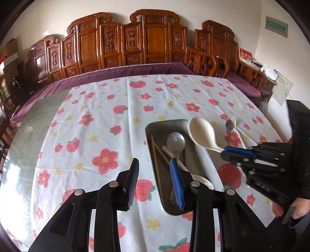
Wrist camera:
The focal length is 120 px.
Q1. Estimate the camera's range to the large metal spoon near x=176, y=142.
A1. 27.0 cm.

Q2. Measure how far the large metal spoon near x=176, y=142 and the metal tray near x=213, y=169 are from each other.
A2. 10.4 cm.

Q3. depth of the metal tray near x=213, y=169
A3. 21.0 cm.

